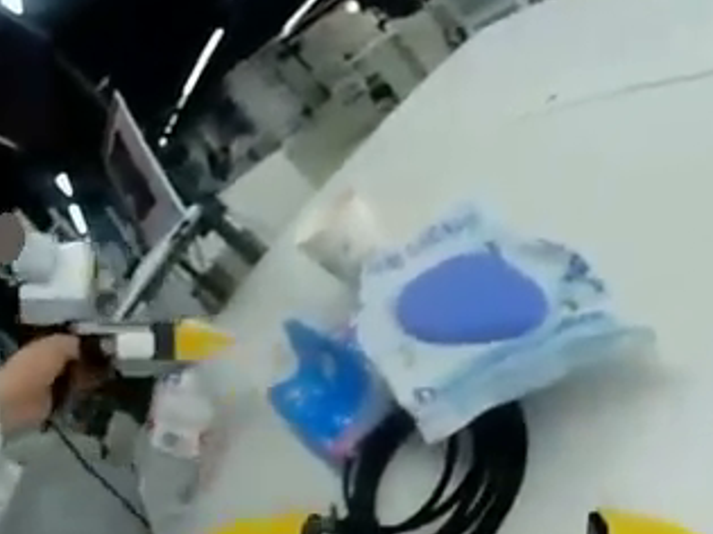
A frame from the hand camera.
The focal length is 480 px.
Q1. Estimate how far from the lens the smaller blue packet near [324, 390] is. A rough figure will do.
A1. Its depth is about 0.32 meters.

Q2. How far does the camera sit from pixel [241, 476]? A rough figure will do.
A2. Roughly 0.37 meters.

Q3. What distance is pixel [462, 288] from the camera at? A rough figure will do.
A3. The depth is 0.27 meters.

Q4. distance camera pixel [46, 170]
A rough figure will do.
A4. Roughly 3.92 meters.

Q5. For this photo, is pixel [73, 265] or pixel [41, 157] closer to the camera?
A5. Pixel [73, 265], I think.

